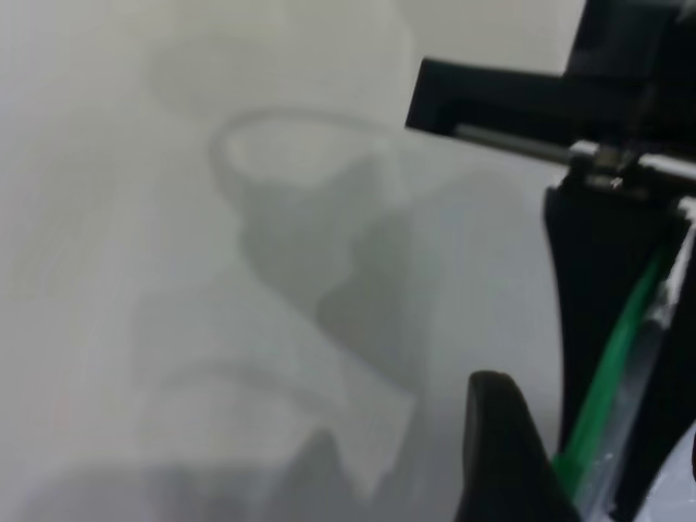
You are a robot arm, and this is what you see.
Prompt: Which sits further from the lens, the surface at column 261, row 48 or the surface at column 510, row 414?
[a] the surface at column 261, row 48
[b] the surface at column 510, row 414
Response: [a] the surface at column 261, row 48

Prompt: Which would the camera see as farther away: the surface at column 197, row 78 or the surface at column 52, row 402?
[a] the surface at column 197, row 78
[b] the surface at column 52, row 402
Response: [a] the surface at column 197, row 78

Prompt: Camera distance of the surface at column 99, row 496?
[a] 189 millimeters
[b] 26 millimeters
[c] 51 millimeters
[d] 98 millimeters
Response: [a] 189 millimeters

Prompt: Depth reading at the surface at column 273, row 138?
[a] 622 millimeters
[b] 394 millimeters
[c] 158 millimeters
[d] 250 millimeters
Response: [d] 250 millimeters

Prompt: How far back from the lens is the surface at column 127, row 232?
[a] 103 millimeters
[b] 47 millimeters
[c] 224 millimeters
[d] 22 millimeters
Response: [c] 224 millimeters

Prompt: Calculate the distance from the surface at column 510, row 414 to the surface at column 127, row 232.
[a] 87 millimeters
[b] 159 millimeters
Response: [b] 159 millimeters

